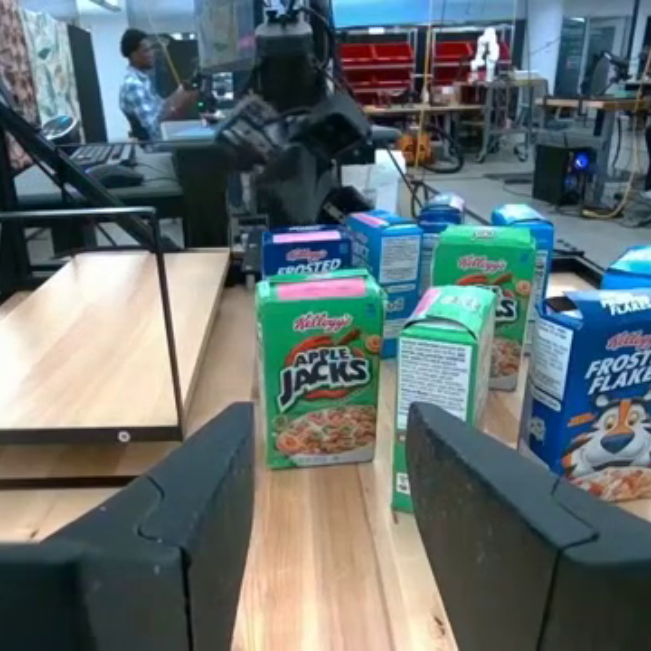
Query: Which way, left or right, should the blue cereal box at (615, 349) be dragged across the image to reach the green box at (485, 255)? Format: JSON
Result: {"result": "left"}
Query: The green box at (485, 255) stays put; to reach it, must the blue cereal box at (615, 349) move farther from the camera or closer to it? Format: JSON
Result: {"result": "farther"}
